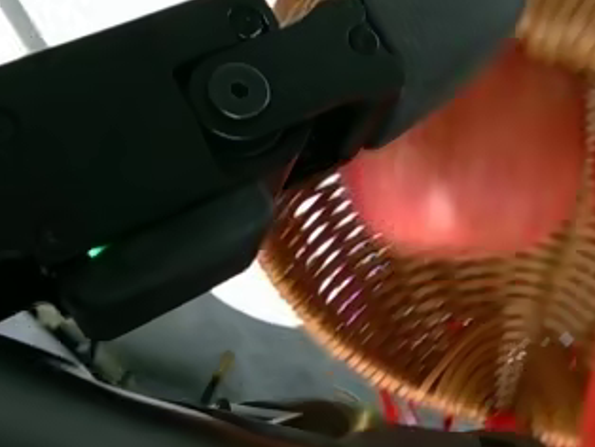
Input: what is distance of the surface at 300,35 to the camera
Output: Somewhere near 8.6 centimeters.
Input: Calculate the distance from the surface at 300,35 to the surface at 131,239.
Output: 3.0 centimeters
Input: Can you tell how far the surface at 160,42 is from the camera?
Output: Looks like 8.0 centimeters.
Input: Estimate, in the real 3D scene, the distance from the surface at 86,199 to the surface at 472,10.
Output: Close to 5.6 centimeters.
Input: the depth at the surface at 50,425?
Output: Around 6.1 centimeters.
